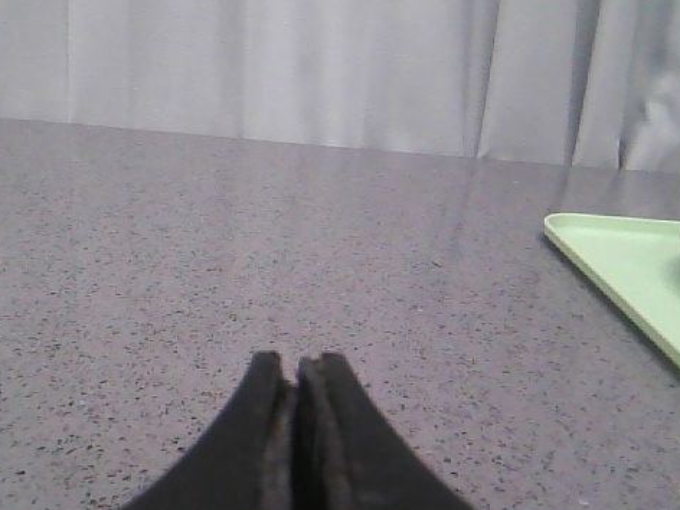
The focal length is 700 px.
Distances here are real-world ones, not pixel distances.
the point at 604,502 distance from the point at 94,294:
25.7 cm.
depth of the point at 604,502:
26.1 cm.
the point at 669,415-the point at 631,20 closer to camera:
The point at 669,415.
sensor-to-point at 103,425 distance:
26.7 cm.
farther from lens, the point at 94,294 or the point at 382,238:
The point at 382,238.
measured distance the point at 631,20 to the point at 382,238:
42.6 cm.
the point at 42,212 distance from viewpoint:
47.5 cm.
